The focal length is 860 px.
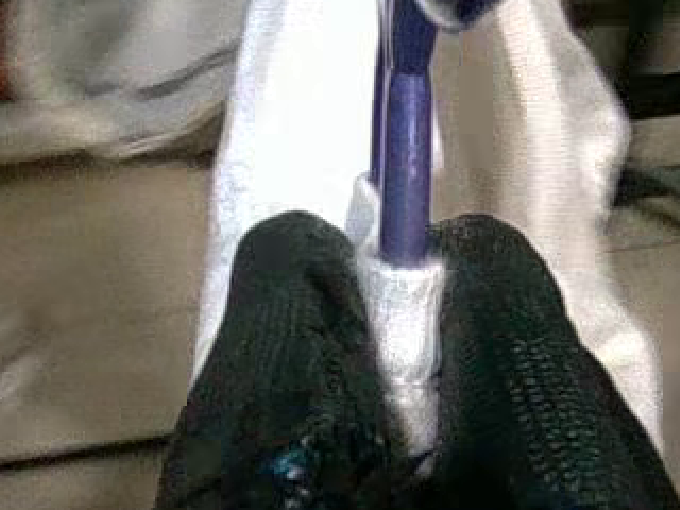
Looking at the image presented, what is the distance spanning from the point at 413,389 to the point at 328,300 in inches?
0.53

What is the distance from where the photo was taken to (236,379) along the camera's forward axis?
2.63 inches

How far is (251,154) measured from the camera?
119 mm

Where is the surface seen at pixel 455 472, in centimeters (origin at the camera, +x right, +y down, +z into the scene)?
(0.9, 1.7, 6.8)

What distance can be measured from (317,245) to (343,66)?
4.4 cm

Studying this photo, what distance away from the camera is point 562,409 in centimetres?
6.4

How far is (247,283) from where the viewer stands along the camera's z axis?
2.98 inches

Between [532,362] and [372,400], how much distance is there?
0.01 meters

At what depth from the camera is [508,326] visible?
7.1cm

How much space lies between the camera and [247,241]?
81 mm

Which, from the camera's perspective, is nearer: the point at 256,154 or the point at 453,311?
the point at 453,311

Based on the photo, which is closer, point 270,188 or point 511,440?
point 511,440

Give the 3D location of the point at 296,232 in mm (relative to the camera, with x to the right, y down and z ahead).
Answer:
(-4, -2, 80)

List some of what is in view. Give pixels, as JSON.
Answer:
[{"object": "purple hanger", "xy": [400, 94]}]

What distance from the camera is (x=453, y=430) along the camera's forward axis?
0.07 metres

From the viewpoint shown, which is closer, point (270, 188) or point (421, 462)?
point (421, 462)

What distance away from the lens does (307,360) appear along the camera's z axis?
0.217ft
